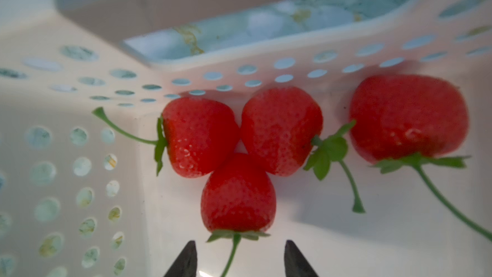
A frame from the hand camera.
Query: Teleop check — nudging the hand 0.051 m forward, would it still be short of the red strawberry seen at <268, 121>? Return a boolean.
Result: false
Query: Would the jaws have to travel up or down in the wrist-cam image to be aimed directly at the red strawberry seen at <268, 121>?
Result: up
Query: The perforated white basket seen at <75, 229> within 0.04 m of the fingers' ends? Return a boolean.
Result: false
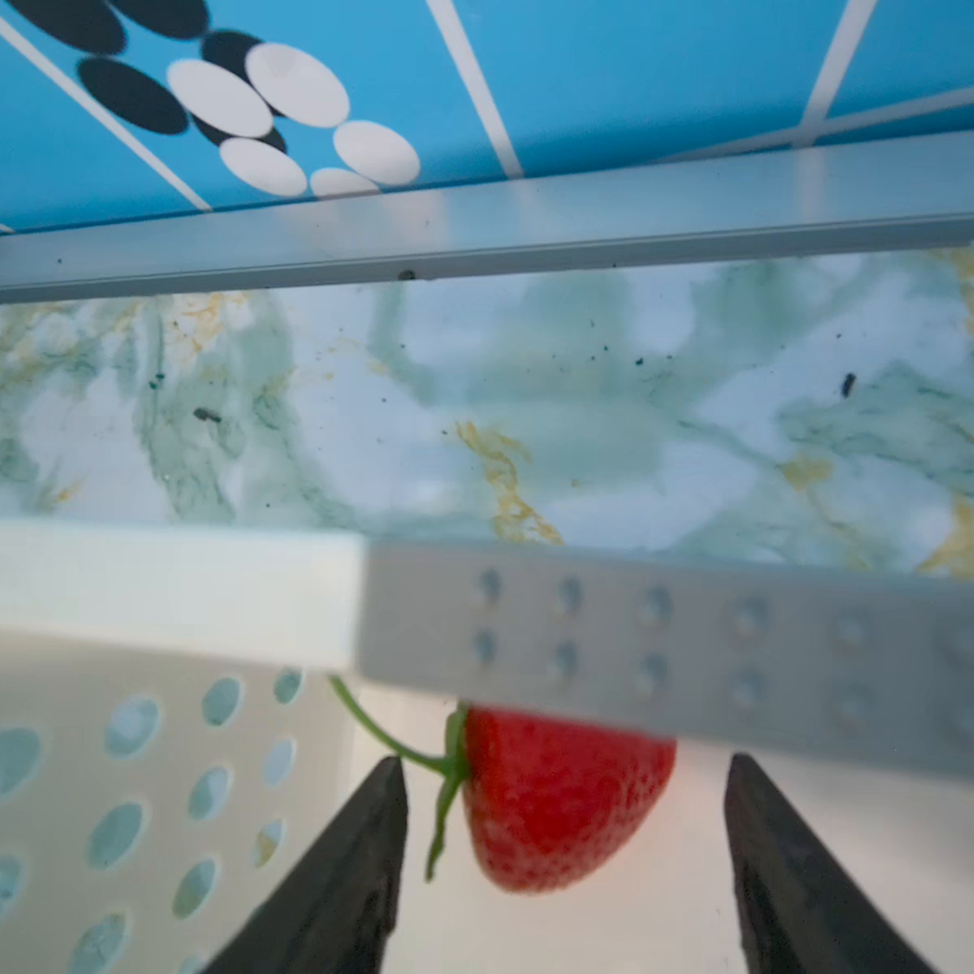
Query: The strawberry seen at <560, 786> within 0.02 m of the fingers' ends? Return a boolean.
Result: true
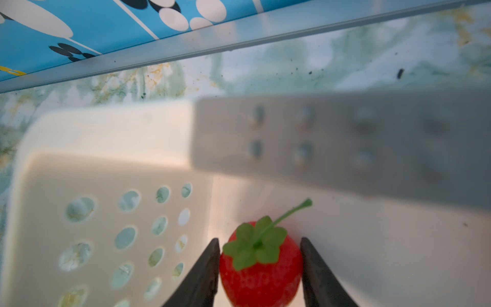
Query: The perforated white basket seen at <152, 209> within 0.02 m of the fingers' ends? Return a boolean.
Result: false
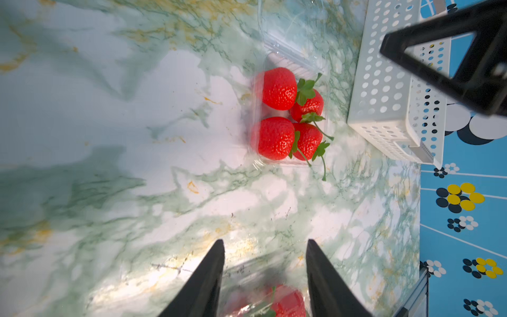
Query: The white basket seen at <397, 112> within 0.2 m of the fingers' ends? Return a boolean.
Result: false
